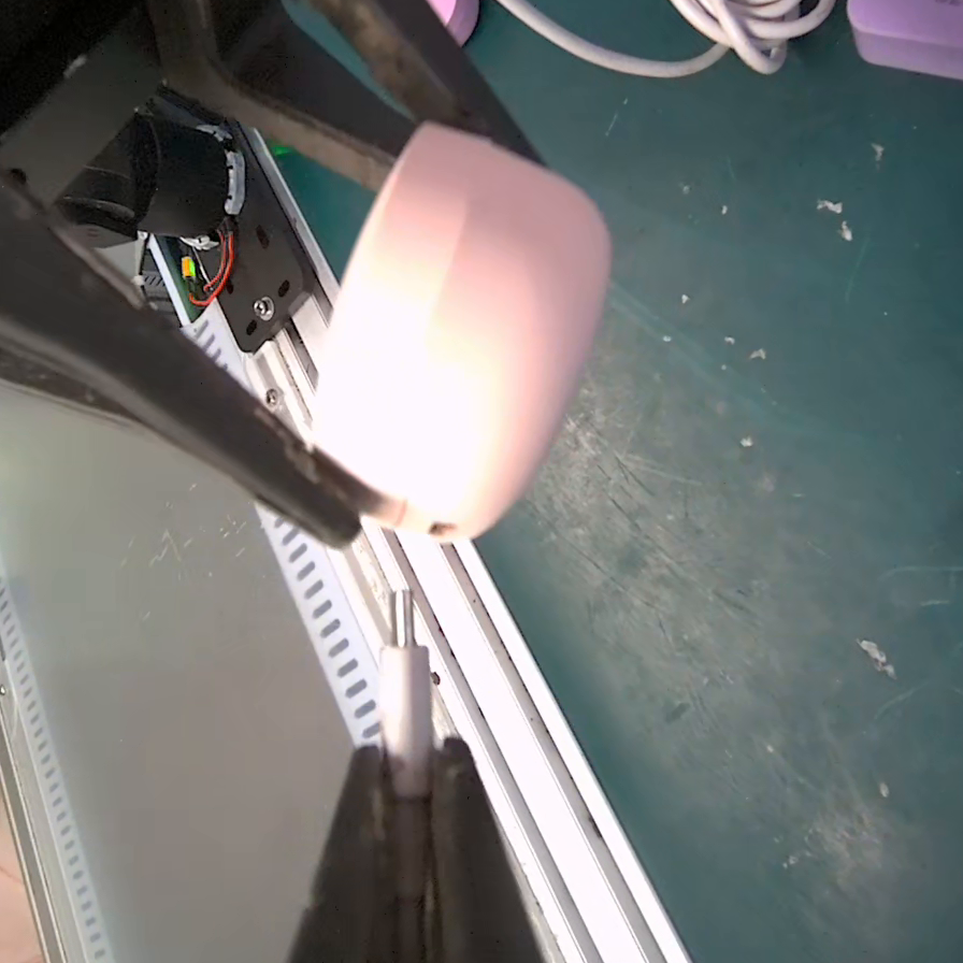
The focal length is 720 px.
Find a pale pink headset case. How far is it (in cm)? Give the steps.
Position in the image: (463, 336)
Edges: (385, 524), (527, 160)
Span in pixels = sqrt((527 - 385)^2 + (524 - 160)^2) = 391 px
True span ≈ 4.0 cm
Distance from the camera = focal length * true span / span in pixels = 720 * 4.0 / 391 = 7.4 cm
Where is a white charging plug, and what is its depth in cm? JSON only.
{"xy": [402, 671], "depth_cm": 9.4}
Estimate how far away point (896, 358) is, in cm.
24.8
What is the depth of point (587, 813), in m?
0.319
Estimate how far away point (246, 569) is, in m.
0.459
